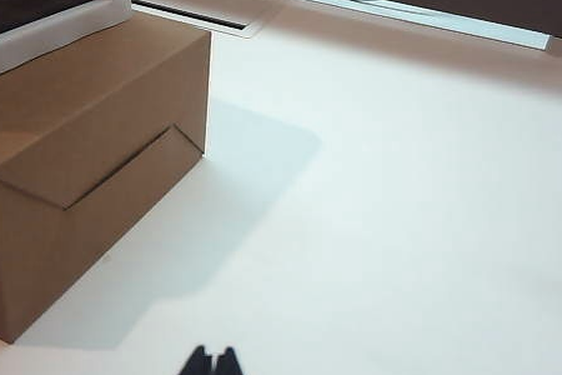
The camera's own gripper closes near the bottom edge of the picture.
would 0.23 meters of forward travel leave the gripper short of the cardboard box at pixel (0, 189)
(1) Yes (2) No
(2)
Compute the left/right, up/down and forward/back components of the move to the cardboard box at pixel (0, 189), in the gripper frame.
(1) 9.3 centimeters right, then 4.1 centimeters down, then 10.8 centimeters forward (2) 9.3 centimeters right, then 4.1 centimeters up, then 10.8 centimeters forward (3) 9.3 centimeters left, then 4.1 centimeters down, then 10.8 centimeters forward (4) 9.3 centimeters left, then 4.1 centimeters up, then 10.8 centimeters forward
(3)
